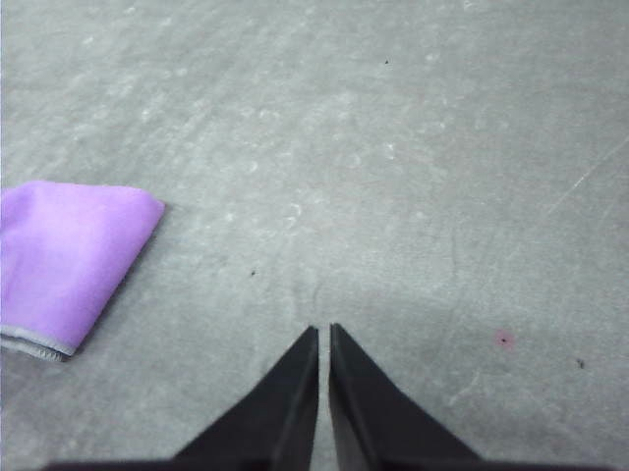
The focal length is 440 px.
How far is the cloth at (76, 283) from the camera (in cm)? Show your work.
Real span ~ 12.1 cm
Endpoints: (72, 354), (83, 185)
Apparent span = sqrt((83 - 72)**2 + (354 - 185)**2) = 169 px
Depth = focal length * real span / apparent span = 440 * 12.1 / 169 = 31.5 cm
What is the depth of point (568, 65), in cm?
36.3
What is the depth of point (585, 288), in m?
0.25
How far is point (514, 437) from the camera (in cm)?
21.3
